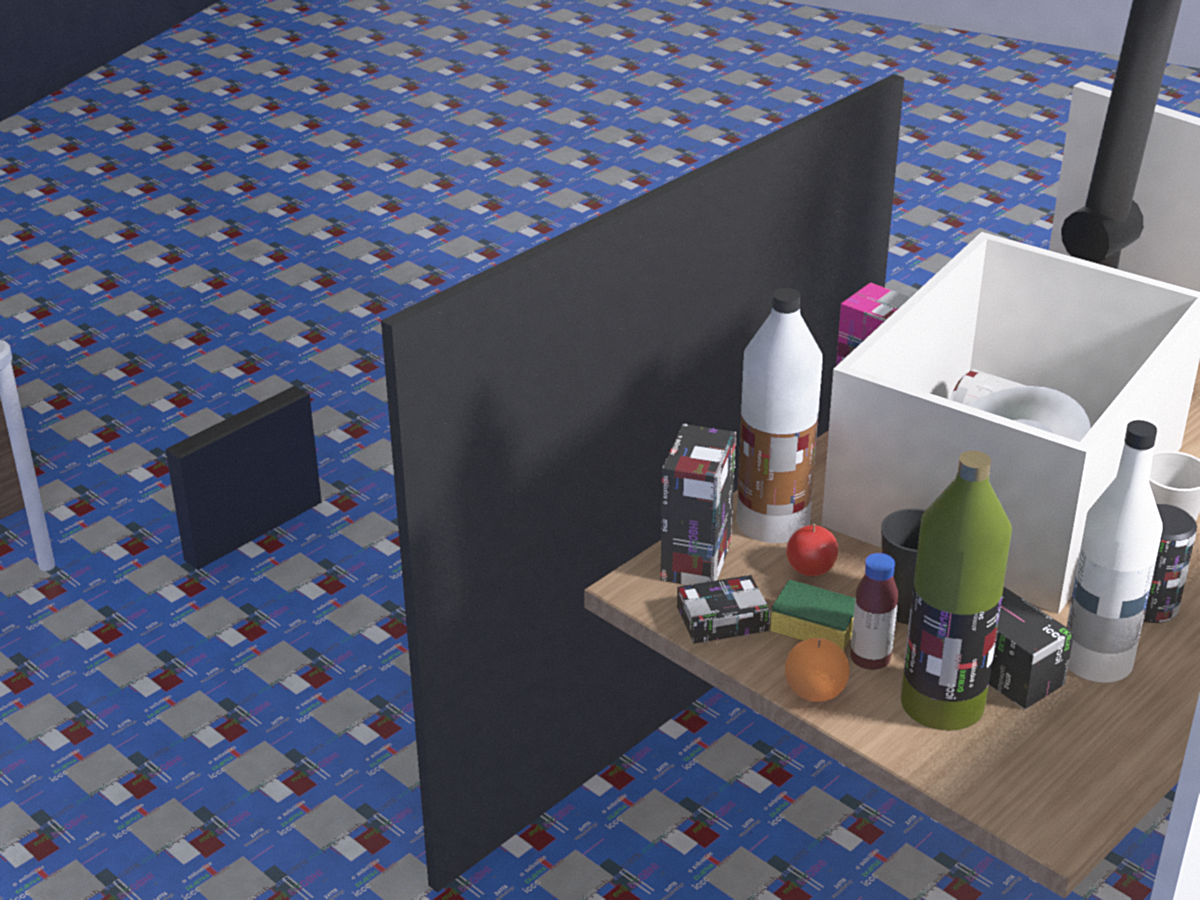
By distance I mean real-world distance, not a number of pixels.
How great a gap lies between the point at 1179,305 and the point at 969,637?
62.9cm

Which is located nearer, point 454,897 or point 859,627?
point 859,627

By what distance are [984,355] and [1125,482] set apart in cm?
59.3

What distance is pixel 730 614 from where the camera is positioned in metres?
2.000

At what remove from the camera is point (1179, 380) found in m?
2.189

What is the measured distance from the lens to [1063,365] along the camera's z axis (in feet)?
7.693

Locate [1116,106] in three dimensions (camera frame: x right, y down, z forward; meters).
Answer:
(0.656, -0.437, 2.320)

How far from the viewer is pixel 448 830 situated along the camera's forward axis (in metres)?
2.618

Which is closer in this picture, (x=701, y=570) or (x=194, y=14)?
(x=701, y=570)

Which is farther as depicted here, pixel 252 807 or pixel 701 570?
pixel 252 807

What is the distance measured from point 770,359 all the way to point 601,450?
1.783 feet

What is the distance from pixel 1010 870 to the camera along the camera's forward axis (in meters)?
2.690

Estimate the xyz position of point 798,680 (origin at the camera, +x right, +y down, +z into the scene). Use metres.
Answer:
(0.206, 0.240, 1.899)

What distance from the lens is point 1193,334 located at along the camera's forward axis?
85.60 inches

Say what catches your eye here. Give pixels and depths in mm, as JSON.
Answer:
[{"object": "bottle", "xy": [778, 424], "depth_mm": 2063}]

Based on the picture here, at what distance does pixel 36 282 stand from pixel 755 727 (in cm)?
214.6

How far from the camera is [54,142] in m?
4.814

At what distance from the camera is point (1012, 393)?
2251 millimetres
